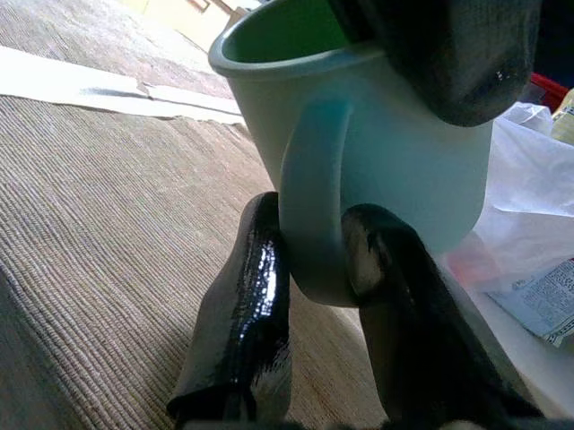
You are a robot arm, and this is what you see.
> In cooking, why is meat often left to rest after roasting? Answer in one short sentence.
Resting helps the meat hold on to its juices when it is cut.
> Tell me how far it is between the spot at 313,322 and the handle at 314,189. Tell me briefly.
The spot at 313,322 and the handle at 314,189 are 78 mm apart.
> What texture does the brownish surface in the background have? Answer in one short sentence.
It has a ribbed texture with fine parallel lines.
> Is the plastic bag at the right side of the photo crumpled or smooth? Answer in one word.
Crumpled
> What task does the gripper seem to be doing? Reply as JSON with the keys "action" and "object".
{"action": "gripping", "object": "mug"}
